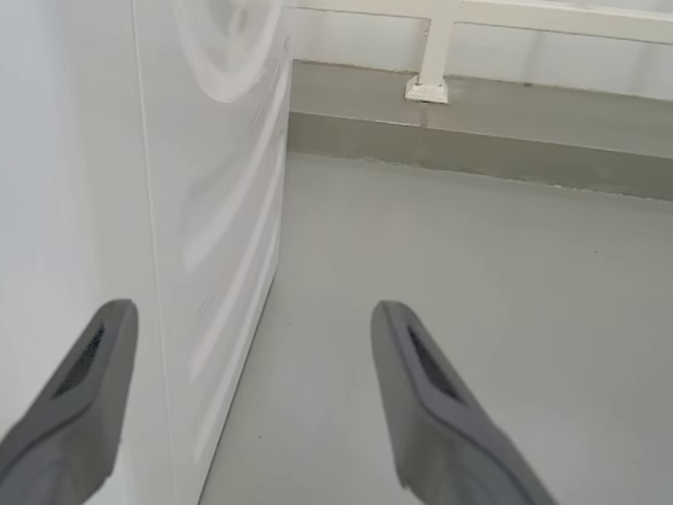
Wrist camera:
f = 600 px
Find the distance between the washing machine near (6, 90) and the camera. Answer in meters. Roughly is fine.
0.17 meters
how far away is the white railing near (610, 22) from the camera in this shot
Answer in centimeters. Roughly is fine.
94 centimeters
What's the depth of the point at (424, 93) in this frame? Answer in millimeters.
1019 millimeters
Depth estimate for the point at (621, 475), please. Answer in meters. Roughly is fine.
0.58 meters
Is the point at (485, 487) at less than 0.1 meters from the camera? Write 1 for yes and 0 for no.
1
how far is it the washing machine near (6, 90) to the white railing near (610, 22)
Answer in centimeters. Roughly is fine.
97 centimeters
